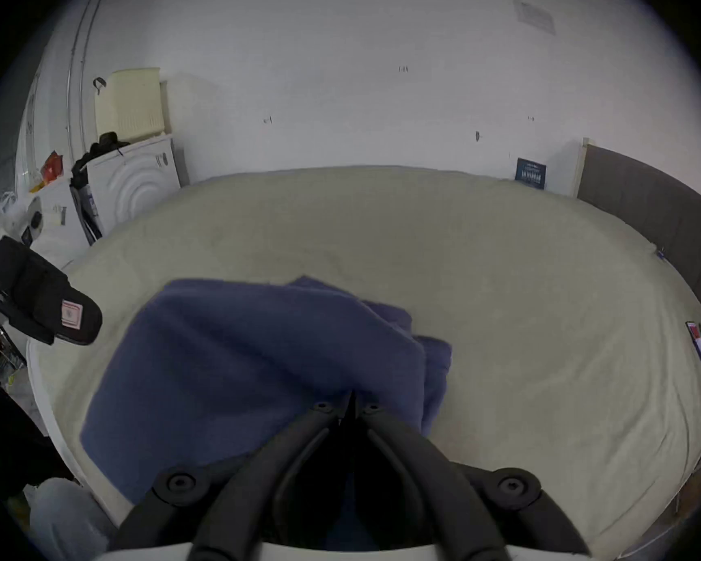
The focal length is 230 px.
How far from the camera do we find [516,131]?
727 millimetres

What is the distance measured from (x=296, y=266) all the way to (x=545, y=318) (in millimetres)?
264

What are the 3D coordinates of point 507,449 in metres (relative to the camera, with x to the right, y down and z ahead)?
(0.095, 0.101, 0.092)

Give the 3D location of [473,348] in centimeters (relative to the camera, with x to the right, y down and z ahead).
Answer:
(9.4, 5.1, 15.4)

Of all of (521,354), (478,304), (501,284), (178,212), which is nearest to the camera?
(521,354)

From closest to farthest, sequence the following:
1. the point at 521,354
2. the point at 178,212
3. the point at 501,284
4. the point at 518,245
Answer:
the point at 521,354 → the point at 501,284 → the point at 518,245 → the point at 178,212

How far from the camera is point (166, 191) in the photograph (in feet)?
3.090

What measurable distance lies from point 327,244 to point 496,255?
218mm

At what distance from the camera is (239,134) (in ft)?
3.145

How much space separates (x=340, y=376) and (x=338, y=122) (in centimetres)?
108.2

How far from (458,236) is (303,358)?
0.273 meters

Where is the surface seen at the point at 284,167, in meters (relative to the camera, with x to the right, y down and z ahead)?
(-0.328, -0.566, 1.035)

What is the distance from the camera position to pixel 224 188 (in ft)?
2.397

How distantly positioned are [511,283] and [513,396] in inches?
5.53

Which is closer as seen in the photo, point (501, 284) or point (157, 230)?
point (501, 284)

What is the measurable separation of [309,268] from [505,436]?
0.227 metres

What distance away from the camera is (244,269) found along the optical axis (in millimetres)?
250

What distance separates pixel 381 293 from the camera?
0.676 ft

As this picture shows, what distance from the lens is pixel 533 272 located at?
0.227 metres

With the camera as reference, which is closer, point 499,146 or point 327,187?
point 327,187

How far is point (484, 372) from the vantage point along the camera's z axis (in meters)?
0.136

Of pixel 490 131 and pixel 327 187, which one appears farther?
pixel 490 131

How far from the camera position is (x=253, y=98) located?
0.839 meters
